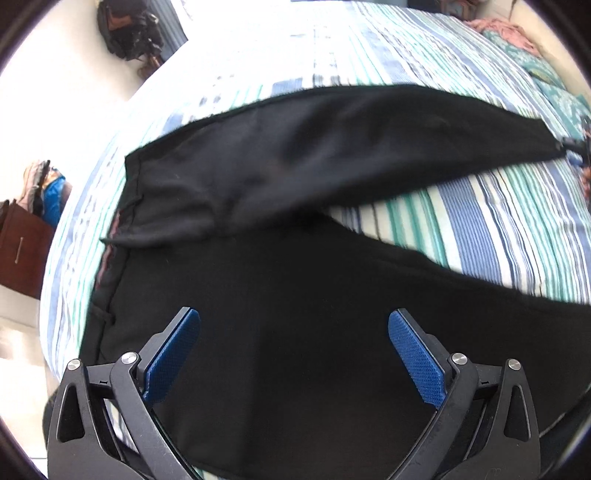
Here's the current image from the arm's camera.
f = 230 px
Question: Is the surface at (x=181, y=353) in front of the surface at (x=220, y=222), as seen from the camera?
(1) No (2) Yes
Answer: 2

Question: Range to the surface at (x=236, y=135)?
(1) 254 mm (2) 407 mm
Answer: 1

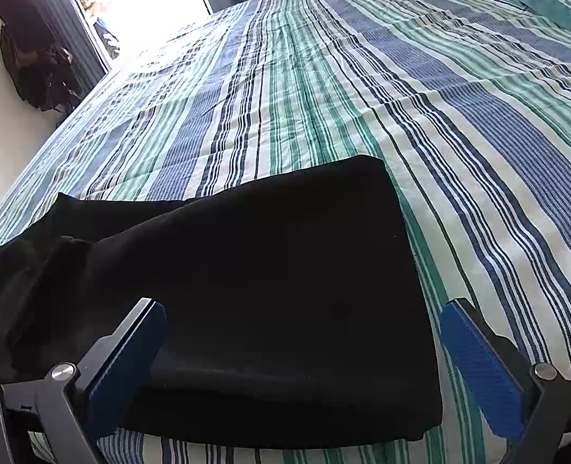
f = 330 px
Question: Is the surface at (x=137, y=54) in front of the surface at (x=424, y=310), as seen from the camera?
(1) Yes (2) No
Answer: 2

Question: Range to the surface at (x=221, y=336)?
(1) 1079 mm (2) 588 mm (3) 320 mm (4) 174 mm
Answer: 4

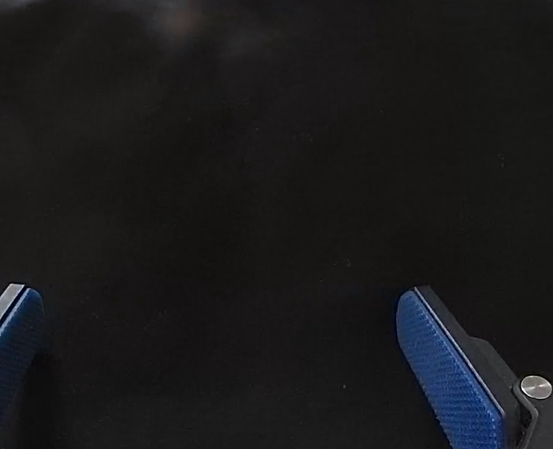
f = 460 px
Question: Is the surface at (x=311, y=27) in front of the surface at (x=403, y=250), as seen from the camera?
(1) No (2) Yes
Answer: 1

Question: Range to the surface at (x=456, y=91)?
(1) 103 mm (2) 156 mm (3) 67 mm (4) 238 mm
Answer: 2

